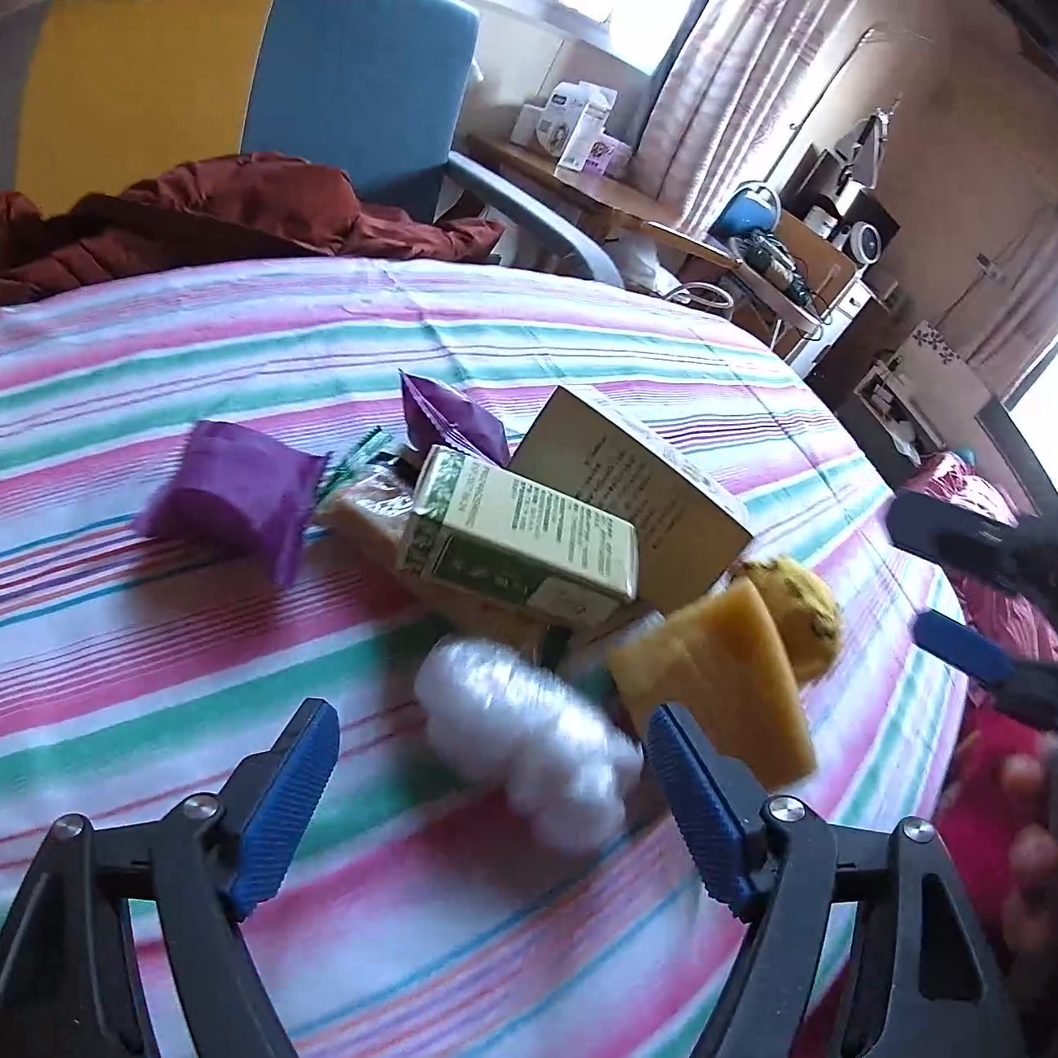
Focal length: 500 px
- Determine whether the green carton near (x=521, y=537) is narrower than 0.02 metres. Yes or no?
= no
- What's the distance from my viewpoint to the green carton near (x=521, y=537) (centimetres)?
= 15
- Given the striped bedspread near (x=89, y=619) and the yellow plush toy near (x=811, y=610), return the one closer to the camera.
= striped bedspread
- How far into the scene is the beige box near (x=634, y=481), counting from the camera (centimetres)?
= 18
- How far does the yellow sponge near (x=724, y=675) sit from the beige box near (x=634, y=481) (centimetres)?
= 8
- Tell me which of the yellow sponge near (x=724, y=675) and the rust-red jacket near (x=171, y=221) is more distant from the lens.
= rust-red jacket
